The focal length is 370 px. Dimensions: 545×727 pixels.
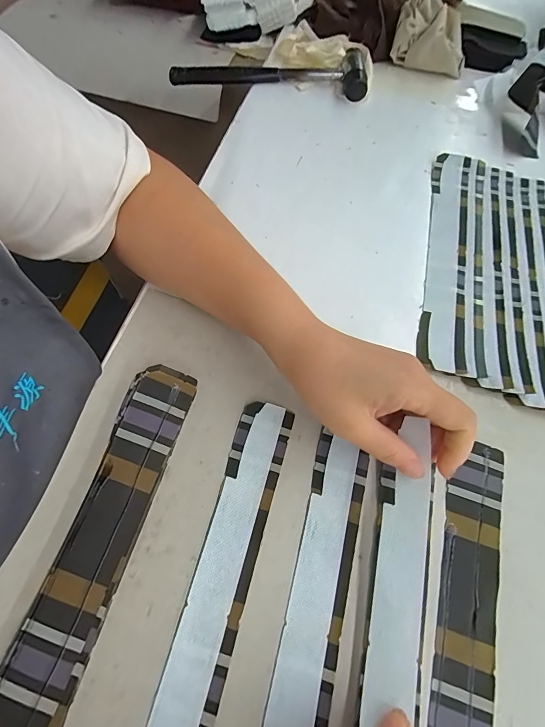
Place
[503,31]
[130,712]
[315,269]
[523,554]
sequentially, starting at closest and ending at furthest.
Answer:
[130,712], [523,554], [315,269], [503,31]

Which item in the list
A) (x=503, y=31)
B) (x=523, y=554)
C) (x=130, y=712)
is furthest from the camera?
(x=503, y=31)

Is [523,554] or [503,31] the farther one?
[503,31]

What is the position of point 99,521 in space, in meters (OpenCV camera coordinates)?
(-0.105, 0.096, 0.229)

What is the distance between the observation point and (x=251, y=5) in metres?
0.483

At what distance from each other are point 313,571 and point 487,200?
379mm

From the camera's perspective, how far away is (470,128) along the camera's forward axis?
16.47 inches

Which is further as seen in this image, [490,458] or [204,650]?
[490,458]

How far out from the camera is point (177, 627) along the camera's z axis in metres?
0.220

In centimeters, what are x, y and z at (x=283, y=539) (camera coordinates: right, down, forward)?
(0.7, 11.2, 24.0)

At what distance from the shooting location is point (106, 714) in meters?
0.205

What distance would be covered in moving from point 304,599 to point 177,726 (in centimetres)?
9.0

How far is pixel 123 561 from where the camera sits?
224mm

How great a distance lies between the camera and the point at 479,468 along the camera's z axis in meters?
0.261

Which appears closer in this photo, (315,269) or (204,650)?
(204,650)

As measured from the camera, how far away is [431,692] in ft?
0.699

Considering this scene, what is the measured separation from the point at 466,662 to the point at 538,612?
2.16 inches

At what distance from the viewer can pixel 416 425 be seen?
9.13 inches

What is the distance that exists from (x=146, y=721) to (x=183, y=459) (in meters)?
0.137

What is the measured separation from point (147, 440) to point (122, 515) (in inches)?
1.86

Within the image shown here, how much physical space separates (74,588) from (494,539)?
0.262m

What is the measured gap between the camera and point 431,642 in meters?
0.222

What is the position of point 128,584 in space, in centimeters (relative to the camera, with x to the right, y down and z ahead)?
(-8.8, 13.5, 23.0)
